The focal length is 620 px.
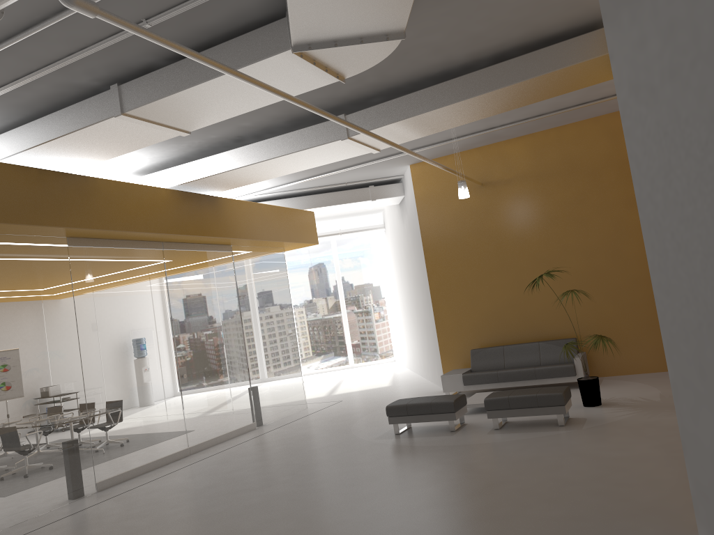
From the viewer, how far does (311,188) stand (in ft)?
42.8

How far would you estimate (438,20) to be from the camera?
617cm

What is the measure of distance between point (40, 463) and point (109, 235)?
2.99 meters

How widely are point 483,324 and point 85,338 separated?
6.96 metres

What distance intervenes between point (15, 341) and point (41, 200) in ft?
5.46

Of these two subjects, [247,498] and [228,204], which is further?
[228,204]

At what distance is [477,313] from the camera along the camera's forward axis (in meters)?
11.7

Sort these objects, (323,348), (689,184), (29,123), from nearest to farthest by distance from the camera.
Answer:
(689,184)
(29,123)
(323,348)

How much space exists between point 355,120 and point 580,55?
2.78 meters

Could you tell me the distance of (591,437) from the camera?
6838mm

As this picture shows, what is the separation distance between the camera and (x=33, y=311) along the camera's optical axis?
7439 mm

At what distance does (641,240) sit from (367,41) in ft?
23.3

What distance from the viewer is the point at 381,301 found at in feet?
66.2

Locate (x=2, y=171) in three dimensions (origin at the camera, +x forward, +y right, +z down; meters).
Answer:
(6.85, -3.93, -1.07)

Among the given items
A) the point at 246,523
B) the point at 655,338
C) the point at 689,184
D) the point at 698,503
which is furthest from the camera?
the point at 655,338

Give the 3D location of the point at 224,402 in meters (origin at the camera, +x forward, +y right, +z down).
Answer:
(10.26, -2.19, 2.24)

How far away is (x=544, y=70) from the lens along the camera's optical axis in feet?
22.8

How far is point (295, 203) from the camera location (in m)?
13.3

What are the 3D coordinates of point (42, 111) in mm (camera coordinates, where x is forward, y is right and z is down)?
(6917, -3514, -1751)

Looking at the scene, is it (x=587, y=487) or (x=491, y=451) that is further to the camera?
(x=491, y=451)

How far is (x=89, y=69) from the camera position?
19.9ft

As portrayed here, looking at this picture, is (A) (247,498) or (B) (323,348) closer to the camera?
(A) (247,498)

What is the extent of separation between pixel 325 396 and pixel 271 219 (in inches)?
178
